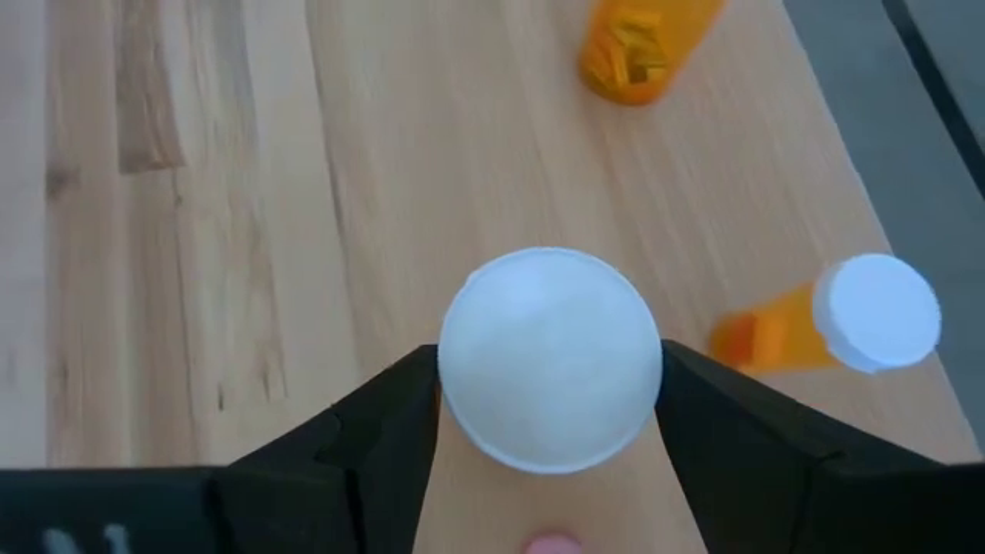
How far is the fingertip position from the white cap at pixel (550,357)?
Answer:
Close to 1.2 cm.
